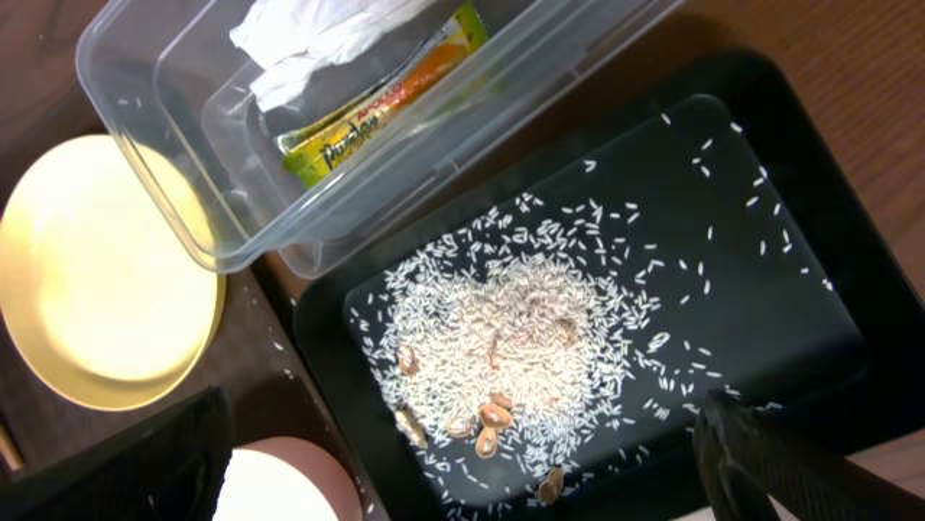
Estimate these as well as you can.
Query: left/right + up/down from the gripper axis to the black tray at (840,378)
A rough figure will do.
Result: right by 191 mm / down by 81 mm
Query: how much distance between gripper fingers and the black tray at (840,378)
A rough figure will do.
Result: 238 mm
